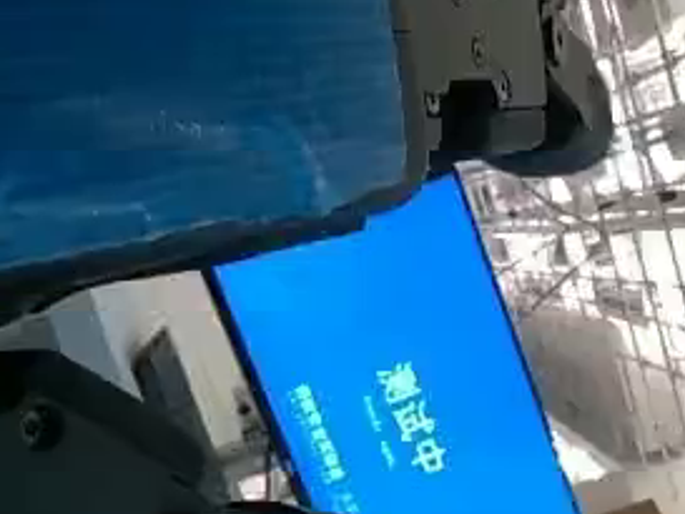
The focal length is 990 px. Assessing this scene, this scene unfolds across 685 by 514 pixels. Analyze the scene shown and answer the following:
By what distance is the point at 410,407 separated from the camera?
1.272 m

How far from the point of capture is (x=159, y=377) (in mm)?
1155

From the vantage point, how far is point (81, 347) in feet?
3.326

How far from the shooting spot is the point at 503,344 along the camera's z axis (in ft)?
4.193

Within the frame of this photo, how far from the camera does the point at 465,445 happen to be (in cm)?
127.3

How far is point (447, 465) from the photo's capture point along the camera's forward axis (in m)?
1.272

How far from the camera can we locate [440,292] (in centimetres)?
127.8

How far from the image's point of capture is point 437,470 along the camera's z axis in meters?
1.271

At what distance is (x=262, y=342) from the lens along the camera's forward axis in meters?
1.268
